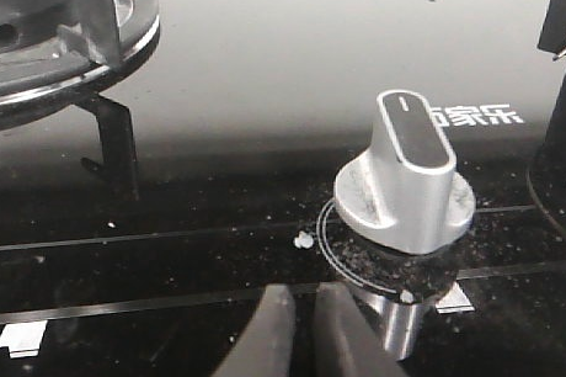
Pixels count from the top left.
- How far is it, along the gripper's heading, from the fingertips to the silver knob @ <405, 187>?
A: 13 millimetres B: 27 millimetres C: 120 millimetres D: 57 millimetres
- D: 57 millimetres
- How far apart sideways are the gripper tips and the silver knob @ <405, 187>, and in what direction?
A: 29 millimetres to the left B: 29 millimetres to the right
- B: 29 millimetres to the right
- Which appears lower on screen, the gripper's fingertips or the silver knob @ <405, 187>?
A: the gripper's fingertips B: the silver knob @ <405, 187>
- A: the gripper's fingertips
